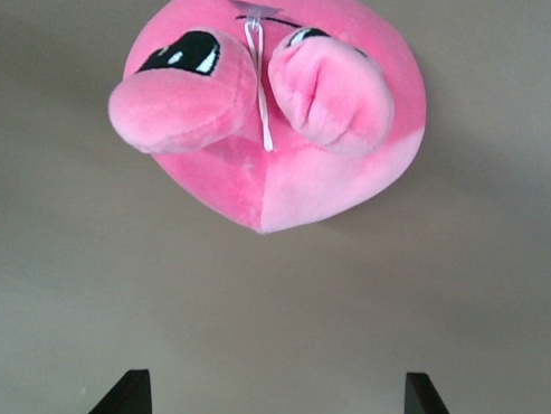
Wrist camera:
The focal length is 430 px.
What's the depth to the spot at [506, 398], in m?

0.414m

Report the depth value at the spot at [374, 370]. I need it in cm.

43.1cm

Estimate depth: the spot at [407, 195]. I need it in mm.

351mm

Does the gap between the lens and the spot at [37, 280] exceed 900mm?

No

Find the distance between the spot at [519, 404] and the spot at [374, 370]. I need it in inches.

6.0in

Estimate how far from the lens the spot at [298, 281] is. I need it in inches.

15.9in

